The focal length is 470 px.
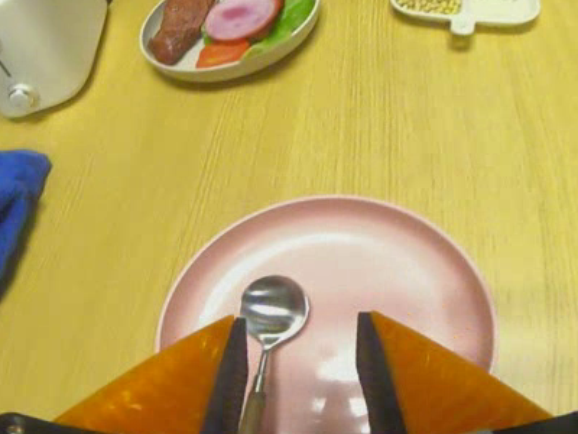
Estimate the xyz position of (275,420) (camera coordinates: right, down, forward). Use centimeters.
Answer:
(-0.9, 14.6, 26.2)

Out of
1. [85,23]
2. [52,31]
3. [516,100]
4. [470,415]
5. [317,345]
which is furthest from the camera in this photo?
[85,23]

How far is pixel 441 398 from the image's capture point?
0.330ft

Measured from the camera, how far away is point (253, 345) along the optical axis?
0.954ft

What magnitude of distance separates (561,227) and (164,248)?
28.6 cm

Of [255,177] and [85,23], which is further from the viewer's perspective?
[85,23]

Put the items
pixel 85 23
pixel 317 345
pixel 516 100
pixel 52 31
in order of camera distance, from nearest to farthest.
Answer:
pixel 317 345 → pixel 516 100 → pixel 52 31 → pixel 85 23

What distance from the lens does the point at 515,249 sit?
0.285 metres

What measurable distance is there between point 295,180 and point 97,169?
0.605ft

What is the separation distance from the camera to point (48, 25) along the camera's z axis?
37.2 cm

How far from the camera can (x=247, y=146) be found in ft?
1.237

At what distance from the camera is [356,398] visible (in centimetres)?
26.1

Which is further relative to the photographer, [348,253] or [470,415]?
[348,253]

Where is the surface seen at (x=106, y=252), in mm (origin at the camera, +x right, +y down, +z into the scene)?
(-144, 37, 351)

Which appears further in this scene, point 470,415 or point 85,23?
point 85,23

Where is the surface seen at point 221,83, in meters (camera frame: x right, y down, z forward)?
(-0.065, -0.143, 0.421)

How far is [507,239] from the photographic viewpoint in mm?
290

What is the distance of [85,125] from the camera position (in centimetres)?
43.0

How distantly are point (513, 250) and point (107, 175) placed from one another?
1.093 ft

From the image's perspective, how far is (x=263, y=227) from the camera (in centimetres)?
31.3

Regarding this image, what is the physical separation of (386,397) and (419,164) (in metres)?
0.259

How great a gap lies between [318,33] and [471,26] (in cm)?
15.4

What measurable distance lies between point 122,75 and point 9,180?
18.7 cm
